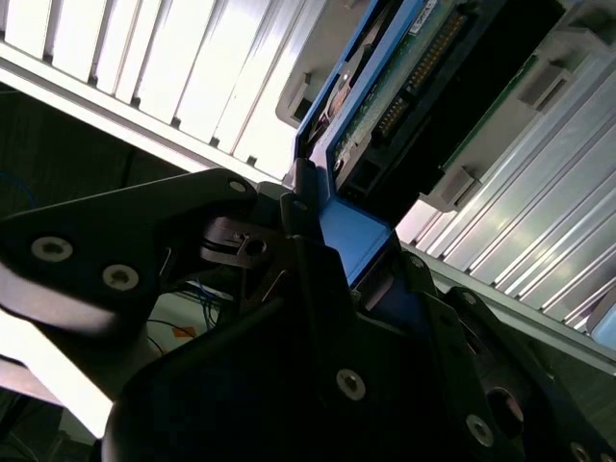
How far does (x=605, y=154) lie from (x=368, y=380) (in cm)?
42.0

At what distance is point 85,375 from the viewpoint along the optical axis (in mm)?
64

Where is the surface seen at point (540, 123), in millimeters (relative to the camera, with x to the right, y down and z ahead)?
(219, -99, 354)

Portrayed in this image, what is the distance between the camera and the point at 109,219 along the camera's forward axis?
8.0 centimetres

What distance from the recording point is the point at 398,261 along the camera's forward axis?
0.13m

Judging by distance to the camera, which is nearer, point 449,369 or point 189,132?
point 449,369

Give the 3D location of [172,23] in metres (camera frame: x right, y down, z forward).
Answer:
(-0.113, -0.173, 0.317)

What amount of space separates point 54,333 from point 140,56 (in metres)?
0.33

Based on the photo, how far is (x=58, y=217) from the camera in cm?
7.5

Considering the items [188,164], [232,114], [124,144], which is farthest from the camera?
[124,144]

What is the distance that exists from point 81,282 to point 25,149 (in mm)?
1505

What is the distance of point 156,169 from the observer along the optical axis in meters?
1.27

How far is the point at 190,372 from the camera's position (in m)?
0.06

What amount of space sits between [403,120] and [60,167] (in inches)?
57.14

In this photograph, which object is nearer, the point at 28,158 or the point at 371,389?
the point at 371,389

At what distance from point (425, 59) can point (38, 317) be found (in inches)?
4.71

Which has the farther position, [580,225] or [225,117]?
[580,225]

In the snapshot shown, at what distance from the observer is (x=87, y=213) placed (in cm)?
7.9

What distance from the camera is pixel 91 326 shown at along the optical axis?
67mm

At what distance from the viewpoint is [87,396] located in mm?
65

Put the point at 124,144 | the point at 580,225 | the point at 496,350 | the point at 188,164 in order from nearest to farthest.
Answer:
the point at 496,350, the point at 188,164, the point at 580,225, the point at 124,144

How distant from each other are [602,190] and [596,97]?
10.0 centimetres

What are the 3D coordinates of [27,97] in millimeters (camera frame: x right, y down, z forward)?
(-861, -405, 1158)
